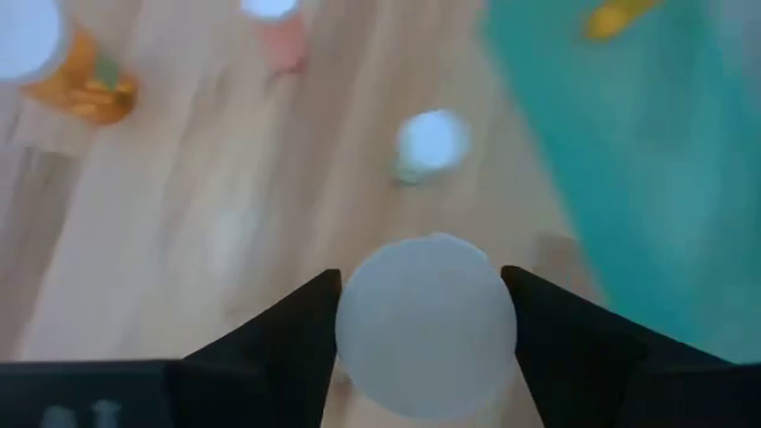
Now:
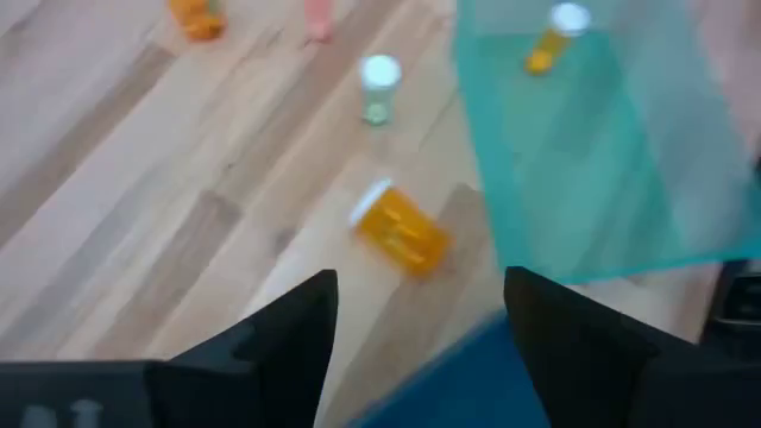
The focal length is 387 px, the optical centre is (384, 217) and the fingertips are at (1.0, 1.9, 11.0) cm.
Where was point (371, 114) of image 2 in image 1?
[405, 173]
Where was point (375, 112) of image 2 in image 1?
[409, 169]
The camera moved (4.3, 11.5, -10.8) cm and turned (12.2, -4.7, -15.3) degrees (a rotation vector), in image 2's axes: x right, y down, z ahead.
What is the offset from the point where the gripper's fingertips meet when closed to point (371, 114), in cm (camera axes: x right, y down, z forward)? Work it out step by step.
Same point in image 1: (405, 173)
Lens distortion: small
Corrected for the turn = (405, 173) rotated by (-12.2, 4.7, 15.3) degrees = (437, 266)
Disparity in y = 266 - 114 = 152 px
Pixels from centre = 266 - 217 = 49 px
Depth = (focal length · move down - pixels from centre · move ahead) / disparity = (387 · 11.5 - 49 · (-10.8)) / 152 = (4450.5 - (-529.2)) / 152 = 4979.7 / 152 = 32.8 cm
Right of the camera = (x - centre x) · depth / focal length = (371 - 384) · 32.8 / 387 = -1.1 cm
Down from the camera = (y - centre y) · depth / focal length = (114 - 217) · 32.8 / 387 = -8.7 cm
From the fingertips = (right, down, depth) - fingertips = (-1.1, -8.7, 32.8) - (1.0, 1.9, 11.0) = (-2.1, -10.6, 21.8) cm
Would closing now pinch that exact spot? no
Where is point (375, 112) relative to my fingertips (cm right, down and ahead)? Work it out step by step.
Same point in image 1: (409, 169)
Lens distortion: small
Corrected for the turn = (409, 169) rotated by (-12.2, 4.7, 15.3) degrees = (442, 263)
Disparity in y = 263 - 112 = 151 px
Pixels from centre = 263 - 217 = 46 px
Depth = (focal length · move down - pixels from centre · move ahead) / disparity = (387 · 11.5 - 46 · (-10.8)) / 151 = (4450.5 - (-496.8)) / 151 = 4947.3 / 151 = 32.8 cm
Right of the camera = (x - centre x) · depth / focal length = (375 - 384) · 32.8 / 387 = -0.8 cm
Down from the camera = (y - centre y) · depth / focal length = (112 - 217) · 32.8 / 387 = -8.9 cm
From the fingertips = (right, down, depth) - fingertips = (-0.8, -8.9, 32.8) - (1.0, 1.9, 11.0) = (-1.8, -10.8, 21.8) cm
Would closing now pinch that exact spot? no
